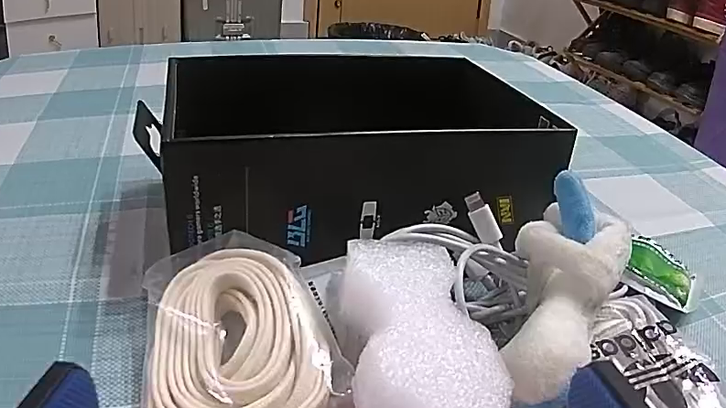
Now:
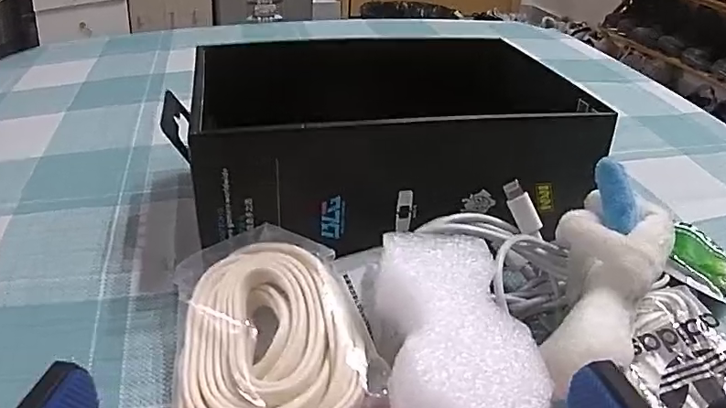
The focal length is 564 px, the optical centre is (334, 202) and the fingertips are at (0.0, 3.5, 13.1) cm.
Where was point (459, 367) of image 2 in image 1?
[422, 365]
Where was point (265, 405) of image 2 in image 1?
[232, 404]
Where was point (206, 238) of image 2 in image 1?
[176, 244]
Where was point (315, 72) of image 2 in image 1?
[285, 86]
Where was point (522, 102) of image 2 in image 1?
[484, 119]
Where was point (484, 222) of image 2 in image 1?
[446, 233]
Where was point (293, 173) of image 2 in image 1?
[262, 182]
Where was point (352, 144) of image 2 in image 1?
[320, 156]
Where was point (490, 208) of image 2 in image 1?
[452, 219]
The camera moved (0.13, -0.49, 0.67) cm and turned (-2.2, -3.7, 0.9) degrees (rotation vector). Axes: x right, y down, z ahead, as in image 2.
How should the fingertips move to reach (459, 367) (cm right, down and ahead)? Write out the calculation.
Same point in image 1: (422, 365)
Lens distortion: small
Without the rotation = (422, 365) rotated by (2.2, 3.7, -0.9) degrees = (461, 342)
Disparity in y = 342 - 367 = -25 px
Pixels from centre = 342 - 202 = 140 px
Depth = (focal length · move down - pixels from centre · move ahead) / disparity = (564 · (-0.49) - 140 · 0.67) / (-25) = (-276.36 - 93.8) / (-25) = -370.16 / (-25) = 14.8 cm
Right of the camera ≈ 3.4 cm
Down from the camera ≈ 4.5 cm
From the fingertips = (right, down, depth) - fingertips = (3.4, 4.5, 14.8) - (0.0, 3.5, 13.1) = (3.4, 1.0, 1.7) cm
Is that point where the fingertips would close? maybe
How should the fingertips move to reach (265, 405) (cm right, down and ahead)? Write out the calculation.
Same point in image 1: (232, 404)
Lens distortion: too large to triangulate
Depth by eye ≈ 15.9 cm
Right of the camera ≈ -2.1 cm
Down from the camera ≈ 6.0 cm
From the fingertips = (right, down, depth) - fingertips = (-2.1, 6.0, 15.9) - (0.0, 3.5, 13.1) = (-2.1, 2.5, 2.8) cm
Is that point where the fingertips would close? no
